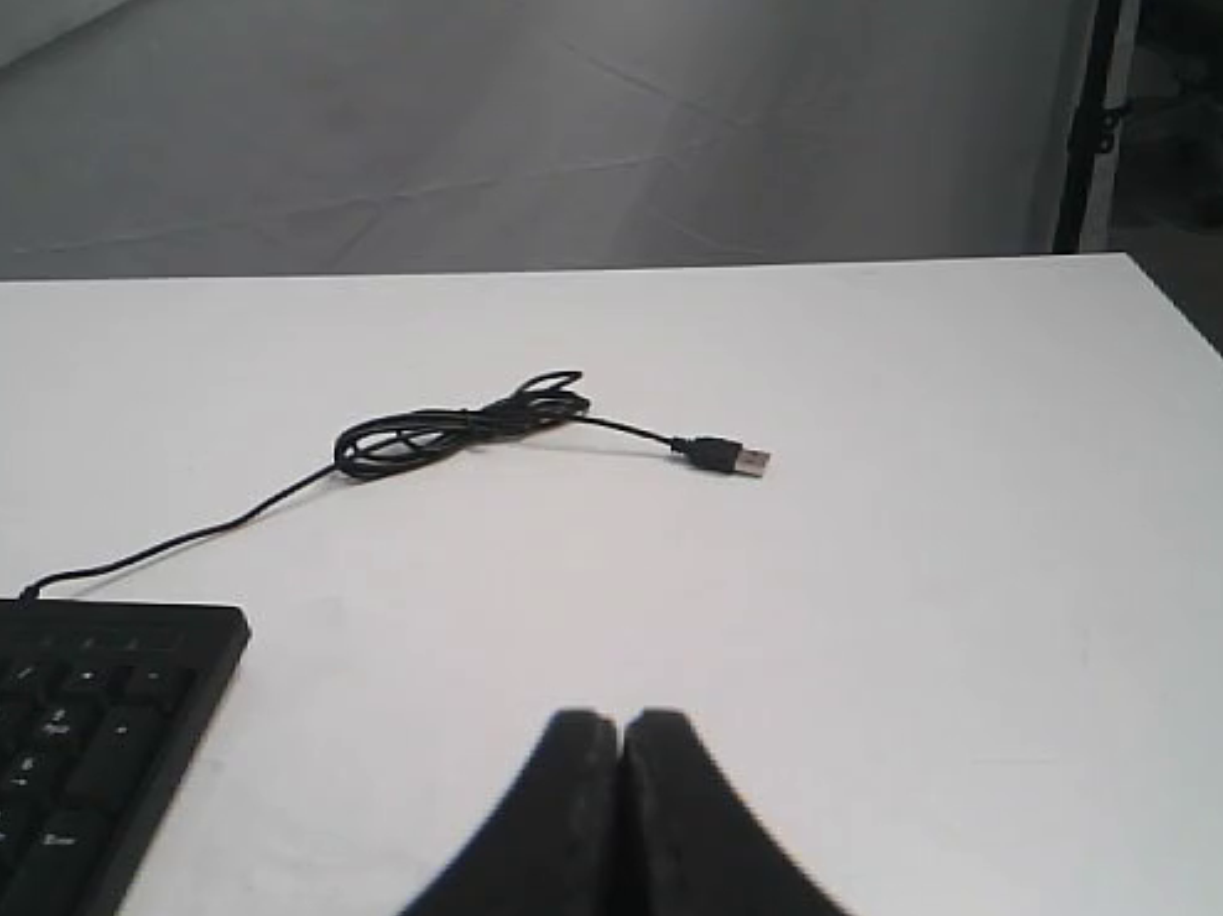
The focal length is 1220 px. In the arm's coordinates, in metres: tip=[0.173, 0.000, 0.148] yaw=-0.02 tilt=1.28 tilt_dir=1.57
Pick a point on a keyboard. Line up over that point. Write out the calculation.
Keyboard: at (1, 743)
Where the gripper would land: below the image
Error right in the image ≈ -0.175 m
Error up in the image ≈ 0.164 m
Image right, in the arm's axes = (cos(yaw), sin(yaw)) = (cos(-0.02), sin(-0.02)) = (1.000, -0.020)
Image up, in the arm's axes = (-sin(yaw), cos(yaw)) = (0.020, 1.000)
Move = error right * image right + error up * image up = -0.175 * (1.000, -0.020) + 0.164 * (0.020, 1.000) = (-0.172, 0.168) m
Goal = tip + move = (0.173, 0.000) + (-0.172, 0.168) = (0.001, 0.168) m
Distance to move = sqrt((-0.172)^2 + 0.168^2) = 0.240 m
Already lined up (within 0.02 m)? 0.240 >= 0.02, so no
